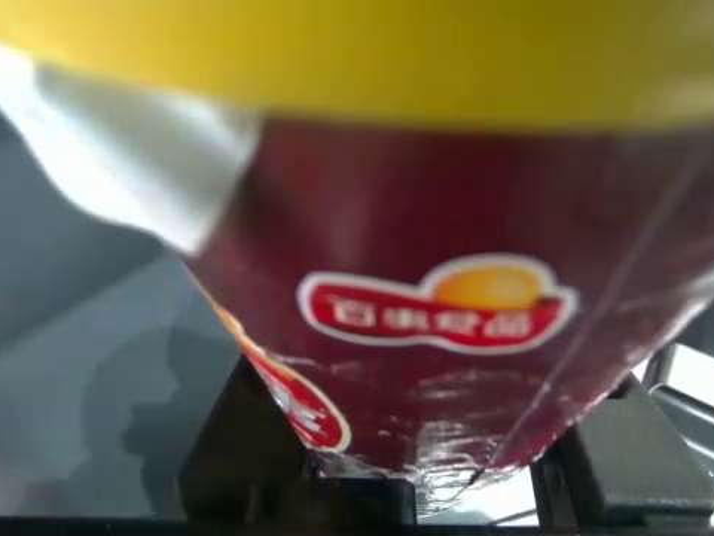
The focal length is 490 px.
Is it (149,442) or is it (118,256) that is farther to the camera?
(118,256)

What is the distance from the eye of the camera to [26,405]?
23.1 centimetres

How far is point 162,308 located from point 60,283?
0.057 metres

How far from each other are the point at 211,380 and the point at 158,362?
0.096 ft

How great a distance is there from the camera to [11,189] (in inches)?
11.71

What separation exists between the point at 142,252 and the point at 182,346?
0.221ft

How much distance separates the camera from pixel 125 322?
26.2cm

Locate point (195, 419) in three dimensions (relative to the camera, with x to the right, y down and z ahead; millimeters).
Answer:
(-78, 74, 238)

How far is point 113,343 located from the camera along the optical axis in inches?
10.00

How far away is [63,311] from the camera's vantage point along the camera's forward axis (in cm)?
26.0

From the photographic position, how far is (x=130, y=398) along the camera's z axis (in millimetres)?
240

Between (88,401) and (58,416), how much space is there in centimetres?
1.3

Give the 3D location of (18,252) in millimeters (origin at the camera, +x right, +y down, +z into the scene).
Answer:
(-188, -9, 275)

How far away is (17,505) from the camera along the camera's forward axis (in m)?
0.207

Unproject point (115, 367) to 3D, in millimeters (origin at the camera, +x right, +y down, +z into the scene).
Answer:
(-122, 50, 247)

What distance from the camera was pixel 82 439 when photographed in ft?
0.742

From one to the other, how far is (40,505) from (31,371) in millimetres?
64

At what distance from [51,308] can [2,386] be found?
4.4cm

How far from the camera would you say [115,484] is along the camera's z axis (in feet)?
0.714
